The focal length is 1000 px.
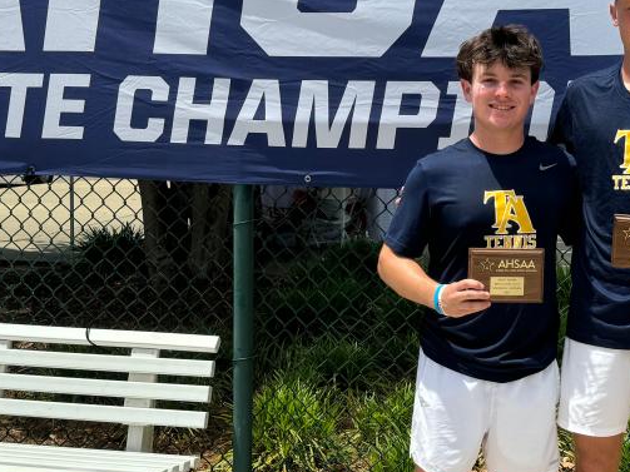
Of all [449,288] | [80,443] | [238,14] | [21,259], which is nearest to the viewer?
[449,288]

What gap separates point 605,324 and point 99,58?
2.05 meters

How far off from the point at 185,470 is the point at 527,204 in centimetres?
147

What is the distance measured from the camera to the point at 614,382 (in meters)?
2.55

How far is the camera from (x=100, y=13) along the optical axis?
142 inches

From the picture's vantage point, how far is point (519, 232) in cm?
252

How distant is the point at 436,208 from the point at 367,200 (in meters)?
5.56

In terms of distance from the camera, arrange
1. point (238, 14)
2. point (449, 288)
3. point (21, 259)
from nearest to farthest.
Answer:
point (449, 288), point (238, 14), point (21, 259)

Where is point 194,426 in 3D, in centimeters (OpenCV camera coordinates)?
(-39, 62, 337)

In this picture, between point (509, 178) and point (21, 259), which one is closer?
point (509, 178)

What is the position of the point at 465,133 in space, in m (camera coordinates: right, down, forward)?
(0.50, -0.34, 3.27)

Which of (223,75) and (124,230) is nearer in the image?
(223,75)

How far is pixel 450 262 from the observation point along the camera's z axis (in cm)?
259

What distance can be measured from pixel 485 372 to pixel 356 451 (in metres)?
1.68

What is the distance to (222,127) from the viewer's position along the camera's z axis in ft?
11.5

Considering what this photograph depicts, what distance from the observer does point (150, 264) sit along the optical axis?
22.6ft

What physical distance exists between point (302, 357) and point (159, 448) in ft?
2.76

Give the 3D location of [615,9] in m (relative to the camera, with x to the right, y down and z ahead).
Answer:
(0.79, -0.59, 2.55)

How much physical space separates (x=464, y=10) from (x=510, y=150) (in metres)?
0.86

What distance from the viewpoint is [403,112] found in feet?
10.9

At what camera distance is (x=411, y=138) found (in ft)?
10.9

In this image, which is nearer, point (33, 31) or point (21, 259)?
point (33, 31)

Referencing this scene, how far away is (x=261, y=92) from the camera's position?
11.4ft
